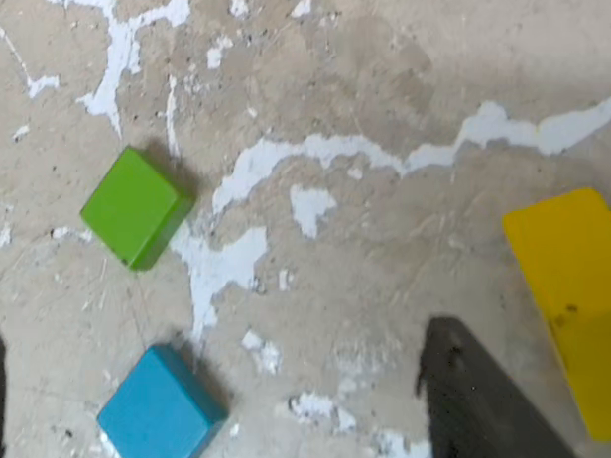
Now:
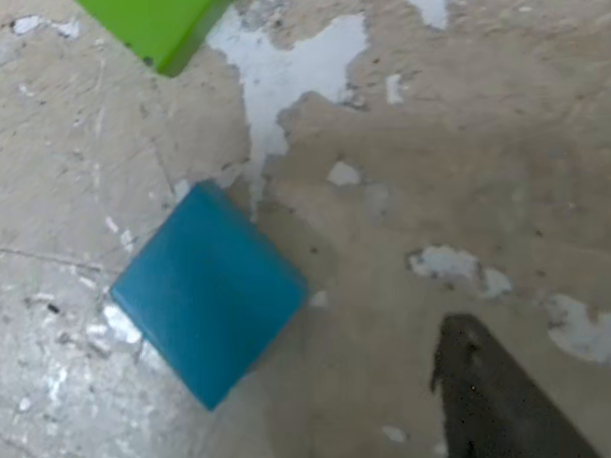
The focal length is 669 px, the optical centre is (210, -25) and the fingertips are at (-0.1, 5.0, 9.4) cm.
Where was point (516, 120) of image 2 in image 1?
[359, 303]
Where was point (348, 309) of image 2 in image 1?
[252, 438]
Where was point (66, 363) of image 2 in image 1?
out of view
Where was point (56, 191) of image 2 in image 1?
[73, 350]
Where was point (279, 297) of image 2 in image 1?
[207, 424]
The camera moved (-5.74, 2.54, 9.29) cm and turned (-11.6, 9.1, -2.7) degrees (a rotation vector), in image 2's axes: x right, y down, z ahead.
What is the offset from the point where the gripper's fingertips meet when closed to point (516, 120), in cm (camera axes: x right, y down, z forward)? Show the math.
In image 1: (359, 303)
Lens distortion: small
With the camera's turn undone = (359, 303) rotated by (11.6, -9.1, 2.7) degrees = (232, 147)
Shift in x = 232 - 516 = -284 px
Pixels from centre = 232 - 210 = 22 px
Depth = (focal length · move right - pixels from centre · move ahead) / shift = (669 · (-5.74) - 22 · 9.29) / (-284) = (-3840.06 - 204.38) / (-284) = -4044.44 / (-284) = 14.2 cm
Right of the camera ≈ 6.5 cm
Down from the camera ≈ 2.9 cm
From the fingertips = (right, down, depth) - fingertips = (6.5, 2.9, 14.2) - (-0.1, 5.0, 9.4) = (6.6, -2.1, 4.8) cm
Between the fingers? no
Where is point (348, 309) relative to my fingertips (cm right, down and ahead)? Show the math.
In image 1: (252, 438)
Lens distortion: small
With the camera's turn undone = (252, 438) rotated by (11.6, -9.1, 2.7) degrees = (130, 261)
Shift in x = 130 - 348 = -218 px
Pixels from centre = 130 - 210 = -80 px
Depth = (focal length · move right - pixels from centre · move ahead) / shift = (669 · (-5.74) - (-80) · 9.29) / (-218) = (-3840.06 - (-743.2)) / (-218) = -3096.86 / (-218) = 14.2 cm
Right of the camera ≈ 2.9 cm
Down from the camera ≈ 6.6 cm
From the fingertips = (right, down, depth) - fingertips = (2.9, 6.6, 14.2) - (-0.1, 5.0, 9.4) = (3.0, 1.6, 4.8) cm
Between the fingers? no
